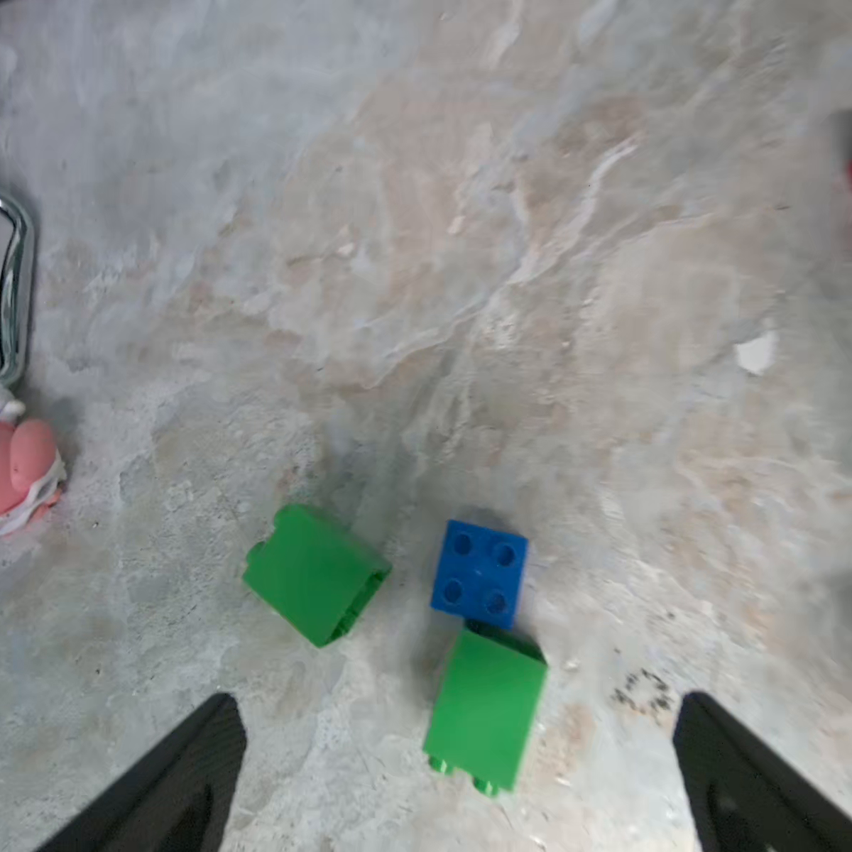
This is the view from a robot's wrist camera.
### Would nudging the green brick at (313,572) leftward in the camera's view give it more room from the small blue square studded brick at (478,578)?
yes

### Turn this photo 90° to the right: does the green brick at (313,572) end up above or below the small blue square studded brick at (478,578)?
above

